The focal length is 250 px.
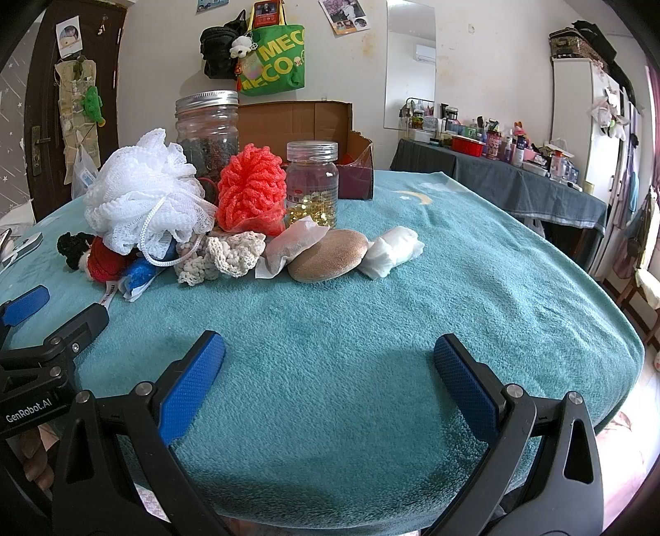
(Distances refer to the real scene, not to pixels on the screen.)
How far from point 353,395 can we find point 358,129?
141.6 cm

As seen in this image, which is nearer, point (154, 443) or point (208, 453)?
point (154, 443)

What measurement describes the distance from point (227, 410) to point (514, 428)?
9.6 cm

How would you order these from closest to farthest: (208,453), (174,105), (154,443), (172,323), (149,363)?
(154,443), (208,453), (149,363), (172,323), (174,105)

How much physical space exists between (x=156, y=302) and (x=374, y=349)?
0.129 m

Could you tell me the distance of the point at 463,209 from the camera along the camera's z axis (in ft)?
0.989

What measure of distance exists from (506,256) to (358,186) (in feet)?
0.605

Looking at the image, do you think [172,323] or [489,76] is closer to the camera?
[172,323]

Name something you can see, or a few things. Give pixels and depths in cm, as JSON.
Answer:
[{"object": "coral-red yarn pom", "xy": [252, 194], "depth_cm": 14.5}, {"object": "cream crocheted doily", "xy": [225, 256], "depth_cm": 13.6}, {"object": "teal fleece blanket", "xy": [330, 322], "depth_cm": 12.6}, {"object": "round tan sponge puff", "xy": [328, 256], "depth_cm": 14.8}, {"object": "metal lid", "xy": [206, 101], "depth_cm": 15.1}]

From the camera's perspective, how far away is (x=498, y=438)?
43 mm

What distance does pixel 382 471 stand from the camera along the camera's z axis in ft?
0.202

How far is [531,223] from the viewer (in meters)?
0.959

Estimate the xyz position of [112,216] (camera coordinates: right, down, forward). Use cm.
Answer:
(-11.7, -2.5, 9.9)

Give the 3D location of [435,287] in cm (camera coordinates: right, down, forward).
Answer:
(6.8, 1.6, 15.1)

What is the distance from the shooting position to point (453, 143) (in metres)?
0.987

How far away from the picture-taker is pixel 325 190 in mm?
194

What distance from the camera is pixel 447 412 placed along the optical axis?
0.260 ft

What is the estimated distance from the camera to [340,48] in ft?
3.296
